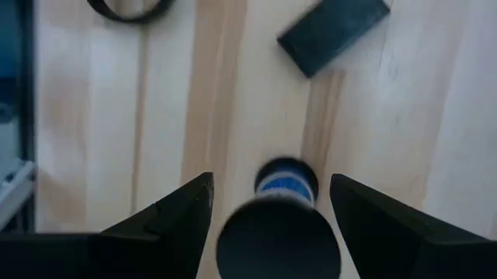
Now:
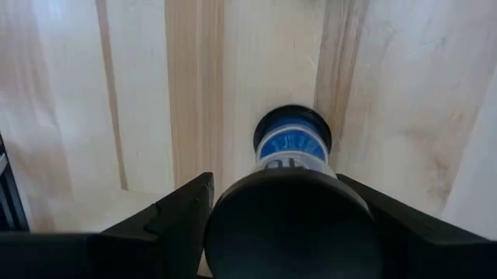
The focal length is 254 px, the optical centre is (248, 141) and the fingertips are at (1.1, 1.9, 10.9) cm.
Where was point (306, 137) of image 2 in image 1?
[297, 182]
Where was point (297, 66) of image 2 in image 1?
[287, 128]
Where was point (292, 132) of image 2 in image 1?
[286, 178]
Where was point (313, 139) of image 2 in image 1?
[302, 184]
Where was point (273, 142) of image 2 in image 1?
[270, 184]
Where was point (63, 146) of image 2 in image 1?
[86, 178]
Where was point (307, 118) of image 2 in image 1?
[299, 169]
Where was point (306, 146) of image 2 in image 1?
[296, 188]
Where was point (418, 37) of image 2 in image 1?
[379, 114]
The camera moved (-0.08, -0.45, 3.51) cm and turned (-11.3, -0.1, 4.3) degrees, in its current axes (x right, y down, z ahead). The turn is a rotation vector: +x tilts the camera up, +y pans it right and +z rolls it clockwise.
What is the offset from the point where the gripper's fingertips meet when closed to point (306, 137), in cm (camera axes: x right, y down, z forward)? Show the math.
Same point in image 1: (297, 182)
Lens distortion: small
With the camera's turn undone = (297, 182) rotated by (11.3, 0.1, -4.3) degrees = (298, 128)
Shift in y = 128 - 137 = -9 px, too small to triangulate
Depth by eye ≈ 13.2 cm
Right of the camera = (x - centre x) * depth / focal length = (306 - 248) * 13.2 / 254 = 3.0 cm
Down from the camera = (y - centre y) * depth / focal length = (137 - 141) * 13.2 / 254 = -0.2 cm
Offset = (right, down, depth) - fingertips = (3.0, -0.2, 13.2) - (1.1, 1.9, 10.9) = (1.9, -2.1, 2.3) cm
Between the fingers? no
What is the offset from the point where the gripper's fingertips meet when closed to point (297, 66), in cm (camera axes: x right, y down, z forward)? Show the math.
Same point in image 1: (287, 128)
Lens distortion: small, but the point shifts too little to triangulate reliably
Depth by eye ≈ 14.2 cm
Right of the camera = (x - centre x) * depth / focal length = (297 - 248) * 14.2 / 254 = 2.7 cm
Down from the camera = (y - centre y) * depth / focal length = (66 - 141) * 14.2 / 254 = -4.2 cm
Offset = (right, down, depth) - fingertips = (2.7, -4.2, 14.2) - (1.1, 1.9, 10.9) = (1.6, -6.1, 3.3) cm
Between the fingers? no
